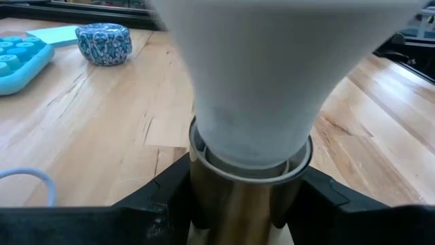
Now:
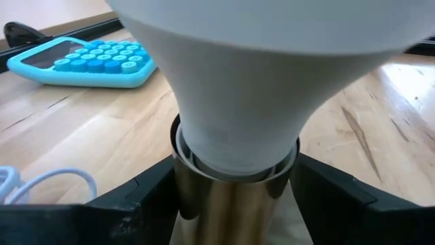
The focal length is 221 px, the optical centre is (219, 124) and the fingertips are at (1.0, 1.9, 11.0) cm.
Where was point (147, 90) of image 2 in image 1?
[30, 95]
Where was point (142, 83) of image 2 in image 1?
[22, 87]
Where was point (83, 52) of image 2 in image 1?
out of view
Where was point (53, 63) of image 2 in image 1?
out of view
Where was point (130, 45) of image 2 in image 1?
[1, 42]
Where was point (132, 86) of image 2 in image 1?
[7, 92]
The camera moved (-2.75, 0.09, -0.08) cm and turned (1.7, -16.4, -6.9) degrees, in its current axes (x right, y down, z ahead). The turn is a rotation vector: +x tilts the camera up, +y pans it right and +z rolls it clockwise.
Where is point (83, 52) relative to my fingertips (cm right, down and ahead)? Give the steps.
Match in image 1: out of view, so can't triangulate
Estimated depth ~ 26.4 cm
Right of the camera ~ -16.4 cm
Down from the camera ~ -8.7 cm
Offset = (right, down, depth) - fingertips = (-16.4, -8.7, 26.4) - (1.0, 1.9, 11.0) = (-17.4, -10.6, 15.4) cm
Between the fingers? no
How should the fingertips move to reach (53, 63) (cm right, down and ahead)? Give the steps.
Match in image 1: out of view, so can't triangulate
Estimated depth ~ 25.0 cm
Right of the camera ~ -19.0 cm
Down from the camera ~ -7.0 cm
Offset = (right, down, depth) - fingertips = (-19.0, -7.0, 25.0) - (1.0, 1.9, 11.0) = (-20.0, -8.9, 14.0) cm
Between the fingers? no
